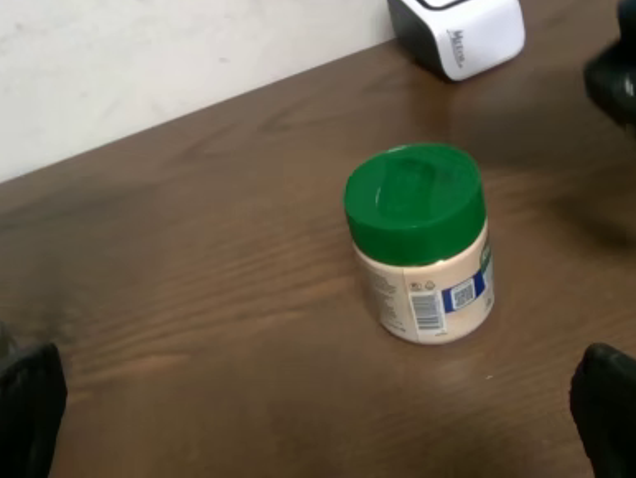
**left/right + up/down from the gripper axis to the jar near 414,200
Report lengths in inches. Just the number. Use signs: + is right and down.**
(+1.8, +1.7)

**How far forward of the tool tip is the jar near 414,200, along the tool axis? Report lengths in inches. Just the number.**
5.8

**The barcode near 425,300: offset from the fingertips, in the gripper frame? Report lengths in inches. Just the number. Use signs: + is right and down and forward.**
(+2.1, +3.6, +5.3)

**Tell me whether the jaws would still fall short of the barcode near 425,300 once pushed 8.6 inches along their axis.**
No.

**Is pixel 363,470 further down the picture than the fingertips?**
Yes.

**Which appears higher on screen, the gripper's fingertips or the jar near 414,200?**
The jar near 414,200.

